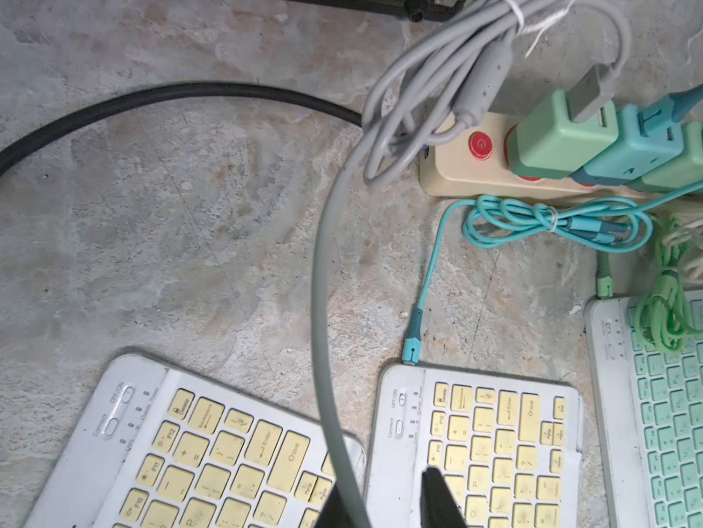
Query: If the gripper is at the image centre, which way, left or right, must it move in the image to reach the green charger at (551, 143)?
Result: right
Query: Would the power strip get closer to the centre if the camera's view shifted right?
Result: yes
